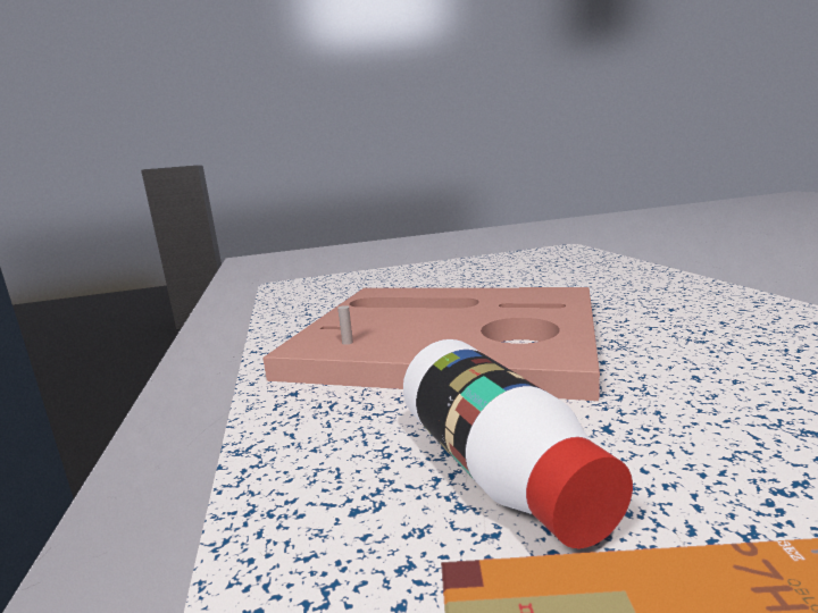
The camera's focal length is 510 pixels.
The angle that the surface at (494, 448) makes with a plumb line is 26 deg.
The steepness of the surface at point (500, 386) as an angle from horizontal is 8 deg.
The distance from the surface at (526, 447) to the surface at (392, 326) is 19.1 centimetres.
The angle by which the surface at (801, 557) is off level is 0 deg.
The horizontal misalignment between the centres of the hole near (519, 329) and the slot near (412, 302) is 10.4 centimetres.
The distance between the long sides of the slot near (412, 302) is 2.7 centimetres.
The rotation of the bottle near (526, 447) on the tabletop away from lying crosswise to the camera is 67 deg.
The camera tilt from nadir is 74 deg.
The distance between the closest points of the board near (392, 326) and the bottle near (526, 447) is 1.9 centimetres.
